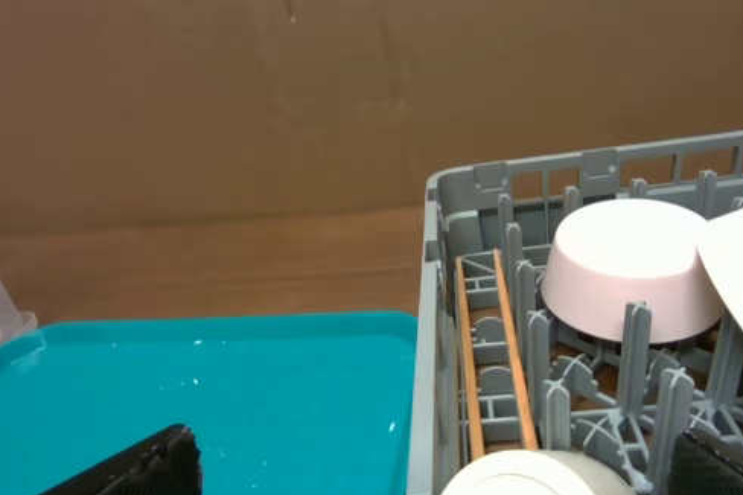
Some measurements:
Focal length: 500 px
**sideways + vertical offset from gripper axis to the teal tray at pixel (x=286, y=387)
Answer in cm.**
11.0 to the left; 16.0 down

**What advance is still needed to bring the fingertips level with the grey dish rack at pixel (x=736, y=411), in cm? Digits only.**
14.7

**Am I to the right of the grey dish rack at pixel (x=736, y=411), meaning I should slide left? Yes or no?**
no

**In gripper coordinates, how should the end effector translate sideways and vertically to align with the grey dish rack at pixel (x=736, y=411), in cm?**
16.9 to the right; 11.4 down

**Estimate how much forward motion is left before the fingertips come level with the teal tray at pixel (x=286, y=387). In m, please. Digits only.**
0.228

